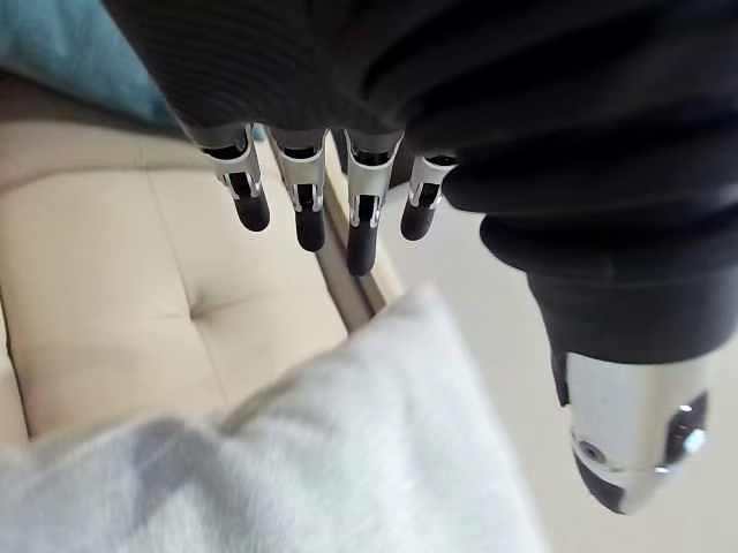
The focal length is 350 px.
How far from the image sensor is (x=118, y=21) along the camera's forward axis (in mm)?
59

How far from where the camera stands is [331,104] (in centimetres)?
7.3

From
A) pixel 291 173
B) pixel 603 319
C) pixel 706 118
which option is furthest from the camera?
pixel 291 173

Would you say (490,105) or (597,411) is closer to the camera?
(490,105)

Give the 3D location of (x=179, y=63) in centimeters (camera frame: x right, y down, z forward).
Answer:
(-3.8, -4.3, 6.7)

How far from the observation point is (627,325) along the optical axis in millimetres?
62

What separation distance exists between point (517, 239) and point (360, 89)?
4.0cm

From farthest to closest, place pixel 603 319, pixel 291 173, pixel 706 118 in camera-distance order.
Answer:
pixel 291 173
pixel 603 319
pixel 706 118

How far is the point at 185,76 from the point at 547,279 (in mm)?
82

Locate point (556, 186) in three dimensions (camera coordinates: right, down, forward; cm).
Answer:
(2.7, -1.5, 5.3)

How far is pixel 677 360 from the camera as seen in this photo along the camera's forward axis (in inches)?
2.49

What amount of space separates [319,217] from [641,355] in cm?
15.1

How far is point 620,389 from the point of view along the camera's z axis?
73 millimetres

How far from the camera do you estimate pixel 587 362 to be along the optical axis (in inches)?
2.90

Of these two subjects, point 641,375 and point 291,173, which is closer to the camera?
point 641,375

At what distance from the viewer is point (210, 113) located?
8.4 cm

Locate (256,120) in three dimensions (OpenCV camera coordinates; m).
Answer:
(-0.029, -0.041, 0.085)

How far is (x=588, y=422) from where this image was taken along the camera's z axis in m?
0.086

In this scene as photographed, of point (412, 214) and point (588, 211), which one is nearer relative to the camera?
point (588, 211)

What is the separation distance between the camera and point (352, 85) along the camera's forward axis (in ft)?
0.211

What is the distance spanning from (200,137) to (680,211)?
113 mm
